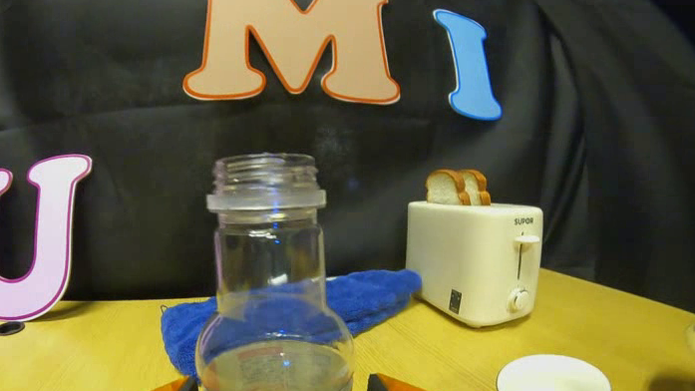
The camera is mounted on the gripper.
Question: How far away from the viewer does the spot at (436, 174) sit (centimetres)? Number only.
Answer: 49

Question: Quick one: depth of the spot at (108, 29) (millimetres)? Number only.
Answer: 342

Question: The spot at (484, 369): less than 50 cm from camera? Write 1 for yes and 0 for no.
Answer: 1

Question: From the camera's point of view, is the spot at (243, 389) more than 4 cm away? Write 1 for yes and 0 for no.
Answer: 1

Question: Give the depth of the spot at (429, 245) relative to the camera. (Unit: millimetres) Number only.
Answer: 453

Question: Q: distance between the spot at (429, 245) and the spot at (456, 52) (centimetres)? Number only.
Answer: 50

